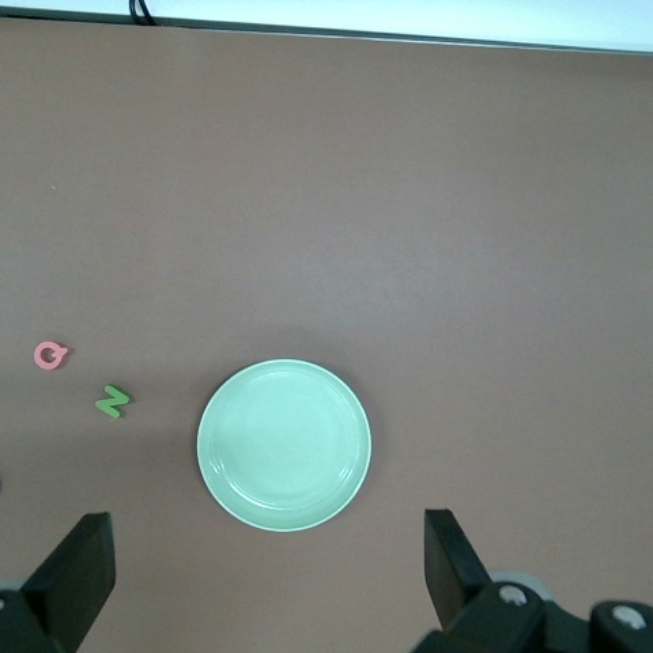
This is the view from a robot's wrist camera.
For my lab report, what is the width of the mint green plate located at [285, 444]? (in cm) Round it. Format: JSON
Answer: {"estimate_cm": 20}
